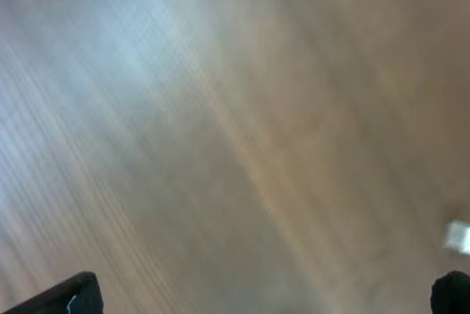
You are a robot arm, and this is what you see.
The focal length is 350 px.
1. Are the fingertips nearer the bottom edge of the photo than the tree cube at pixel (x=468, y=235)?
Yes.
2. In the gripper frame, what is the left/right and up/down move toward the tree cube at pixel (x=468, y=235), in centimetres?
22.6 centimeters to the right, 17.8 centimeters down.
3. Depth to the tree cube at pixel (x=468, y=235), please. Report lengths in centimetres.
Approx. 40.6 centimeters.
